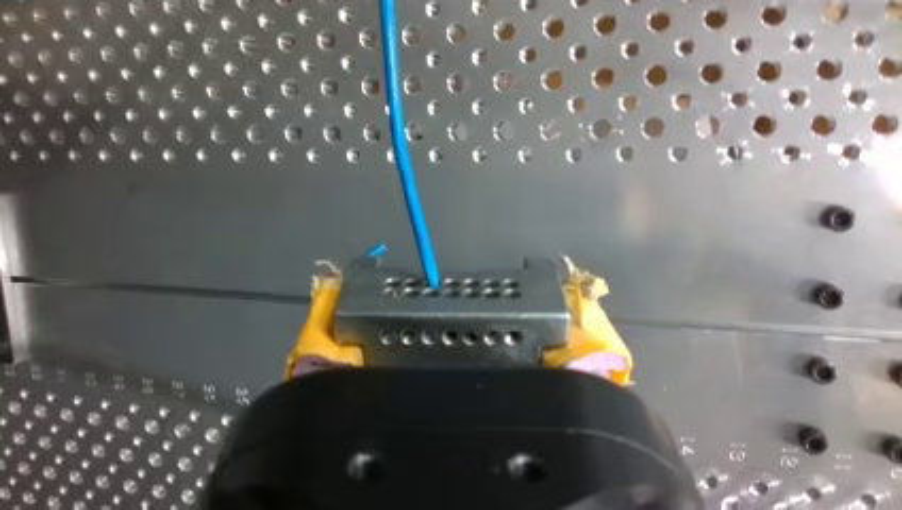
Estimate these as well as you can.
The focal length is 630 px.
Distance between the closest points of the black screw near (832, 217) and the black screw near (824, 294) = 21 mm
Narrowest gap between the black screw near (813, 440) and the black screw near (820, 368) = 19 mm
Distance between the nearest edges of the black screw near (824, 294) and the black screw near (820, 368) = 21 mm
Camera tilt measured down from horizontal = 70 deg
